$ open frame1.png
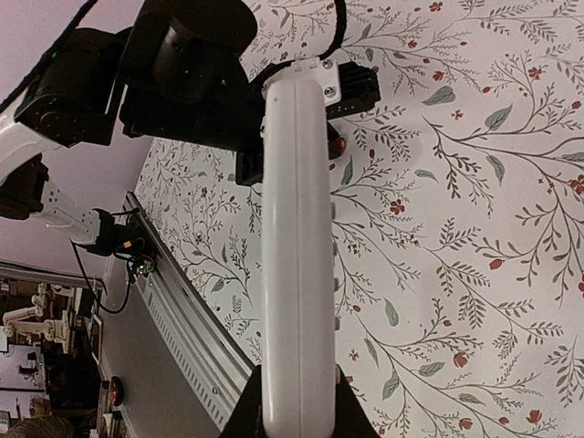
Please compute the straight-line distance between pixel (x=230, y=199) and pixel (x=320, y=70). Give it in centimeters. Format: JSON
{"value_cm": 26.9}

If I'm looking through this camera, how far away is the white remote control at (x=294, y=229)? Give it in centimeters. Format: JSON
{"value_cm": 6.9}

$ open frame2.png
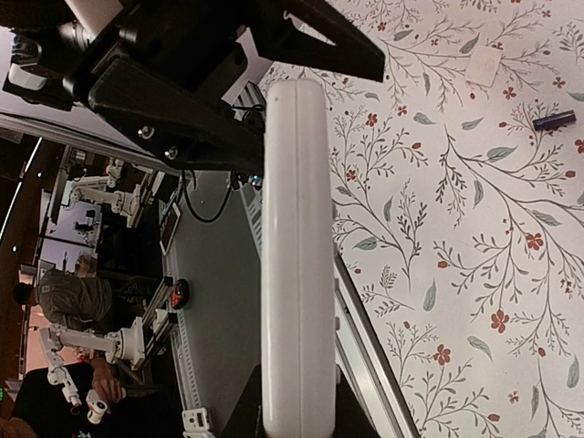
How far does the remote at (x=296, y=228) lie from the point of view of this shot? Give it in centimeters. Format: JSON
{"value_cm": 6.8}

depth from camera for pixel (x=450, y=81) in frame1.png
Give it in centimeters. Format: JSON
{"value_cm": 25.2}

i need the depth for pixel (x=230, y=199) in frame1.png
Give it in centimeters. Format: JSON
{"value_cm": 44.1}

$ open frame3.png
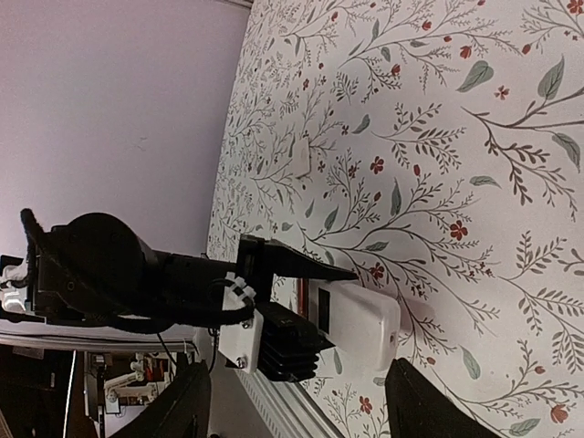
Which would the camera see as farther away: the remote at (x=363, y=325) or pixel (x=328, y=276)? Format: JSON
{"value": "pixel (x=328, y=276)"}

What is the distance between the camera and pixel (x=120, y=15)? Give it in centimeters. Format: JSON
{"value_cm": 60.8}

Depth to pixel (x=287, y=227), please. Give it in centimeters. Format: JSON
{"value_cm": 42.0}

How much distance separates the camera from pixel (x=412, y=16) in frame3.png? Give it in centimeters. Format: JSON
{"value_cm": 23.8}

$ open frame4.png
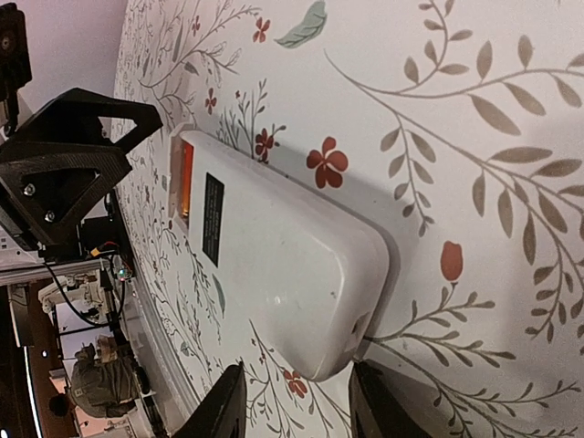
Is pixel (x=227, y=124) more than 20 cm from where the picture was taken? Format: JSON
{"value": false}

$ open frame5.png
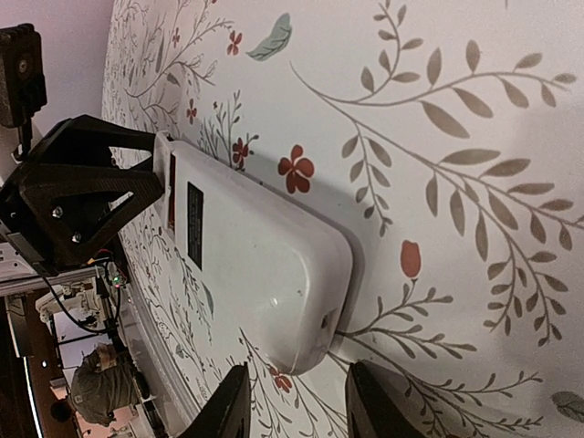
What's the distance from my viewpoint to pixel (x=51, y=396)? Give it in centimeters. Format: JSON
{"value_cm": 237.6}

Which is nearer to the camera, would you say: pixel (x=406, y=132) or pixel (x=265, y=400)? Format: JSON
{"value": "pixel (x=406, y=132)"}

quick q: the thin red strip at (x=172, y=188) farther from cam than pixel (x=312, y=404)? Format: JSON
{"value": true}

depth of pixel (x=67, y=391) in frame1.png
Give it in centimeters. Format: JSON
{"value_cm": 259.8}

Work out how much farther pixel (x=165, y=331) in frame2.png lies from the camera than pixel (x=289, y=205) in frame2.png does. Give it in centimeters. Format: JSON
{"value_cm": 68.4}

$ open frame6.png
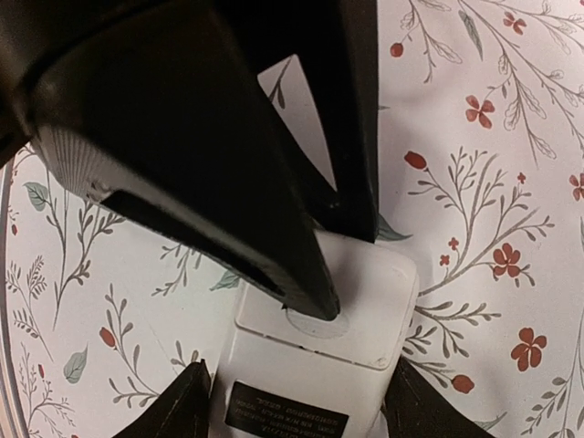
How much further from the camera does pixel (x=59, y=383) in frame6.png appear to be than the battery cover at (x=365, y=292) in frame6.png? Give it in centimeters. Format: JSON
{"value_cm": 3.4}

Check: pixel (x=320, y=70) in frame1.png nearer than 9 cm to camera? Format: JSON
{"value": false}

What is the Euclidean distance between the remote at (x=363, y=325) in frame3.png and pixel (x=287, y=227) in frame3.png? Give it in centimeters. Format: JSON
{"value_cm": 23.0}

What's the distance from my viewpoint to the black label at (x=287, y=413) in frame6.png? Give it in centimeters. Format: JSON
{"value_cm": 8.2}

